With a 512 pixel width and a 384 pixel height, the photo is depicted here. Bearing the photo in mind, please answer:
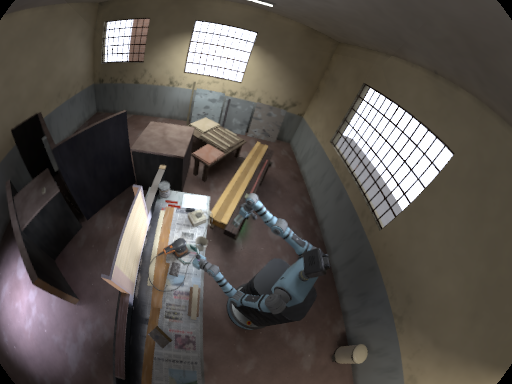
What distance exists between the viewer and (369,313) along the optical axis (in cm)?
155.5

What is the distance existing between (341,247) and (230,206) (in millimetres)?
1643

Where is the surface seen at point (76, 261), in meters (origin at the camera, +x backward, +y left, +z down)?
(-1.331, 2.094, 0.811)

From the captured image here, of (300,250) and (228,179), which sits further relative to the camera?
(228,179)

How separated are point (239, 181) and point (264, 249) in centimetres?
94.0

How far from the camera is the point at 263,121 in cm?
401.2

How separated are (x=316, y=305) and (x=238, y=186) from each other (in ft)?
5.97

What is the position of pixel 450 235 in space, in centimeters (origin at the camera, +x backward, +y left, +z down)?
(-93.0, -166.8, 37.3)

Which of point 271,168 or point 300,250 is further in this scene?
point 271,168

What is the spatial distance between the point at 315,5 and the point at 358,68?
1.43m

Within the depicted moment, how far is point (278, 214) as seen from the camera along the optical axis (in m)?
2.85

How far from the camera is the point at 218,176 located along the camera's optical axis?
3005 mm

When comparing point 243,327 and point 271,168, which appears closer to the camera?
point 243,327

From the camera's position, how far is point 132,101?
10.740 ft

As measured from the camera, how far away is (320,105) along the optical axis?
335.5 cm

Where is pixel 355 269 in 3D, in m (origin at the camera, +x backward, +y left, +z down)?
(-1.991, -1.267, 0.987)

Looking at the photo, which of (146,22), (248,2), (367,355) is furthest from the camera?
(146,22)

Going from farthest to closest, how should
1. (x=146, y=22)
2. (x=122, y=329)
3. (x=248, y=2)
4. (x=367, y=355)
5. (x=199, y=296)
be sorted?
(x=146, y=22), (x=248, y=2), (x=367, y=355), (x=199, y=296), (x=122, y=329)

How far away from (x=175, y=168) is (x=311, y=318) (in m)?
2.50

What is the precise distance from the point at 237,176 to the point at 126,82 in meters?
3.50

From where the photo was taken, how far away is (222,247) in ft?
7.20

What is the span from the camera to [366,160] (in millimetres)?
5919

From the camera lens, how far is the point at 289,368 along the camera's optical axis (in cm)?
134.8
